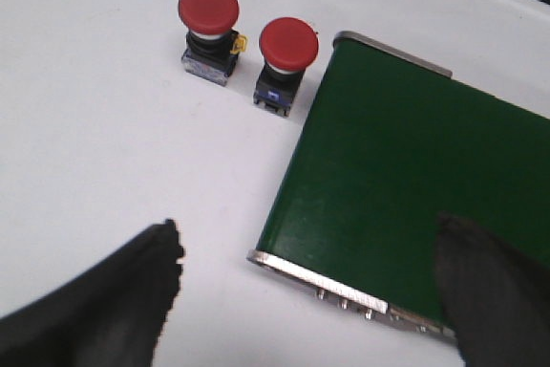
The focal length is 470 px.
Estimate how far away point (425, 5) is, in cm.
41.8
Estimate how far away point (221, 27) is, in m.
0.294
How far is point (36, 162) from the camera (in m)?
0.323
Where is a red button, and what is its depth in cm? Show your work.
Position in the image: (208, 10)
Edge pixels: (179, 8), (238, 8)
Size in pixels = 238 − 179 = 59 px
True size ≈ 3.7 cm
Distance = focal length × true size / size in pixels = 470 × 3.7 / 59 = 29.5 cm
